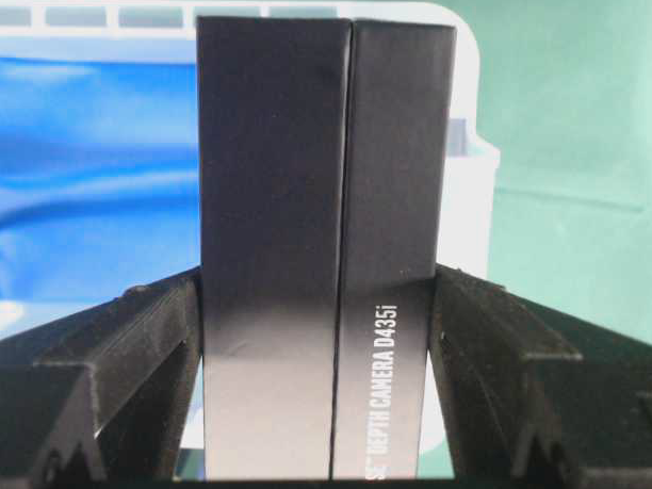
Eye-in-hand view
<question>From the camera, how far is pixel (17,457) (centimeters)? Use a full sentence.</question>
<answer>Pixel (17,457) is at a depth of 7.6 centimeters.</answer>
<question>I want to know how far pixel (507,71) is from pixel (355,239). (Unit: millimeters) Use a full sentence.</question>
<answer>In the real scene, pixel (507,71) and pixel (355,239) are separated by 323 millimeters, point to point.</answer>
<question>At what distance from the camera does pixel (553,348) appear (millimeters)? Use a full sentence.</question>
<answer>The camera is separated from pixel (553,348) by 96 millimeters.</answer>
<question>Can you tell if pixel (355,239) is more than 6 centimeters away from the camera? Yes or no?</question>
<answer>Yes.</answer>
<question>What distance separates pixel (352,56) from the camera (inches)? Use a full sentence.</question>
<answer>From the lens, pixel (352,56) is about 5.0 inches away.</answer>
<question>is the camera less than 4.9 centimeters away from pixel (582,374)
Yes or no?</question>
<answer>No.</answer>
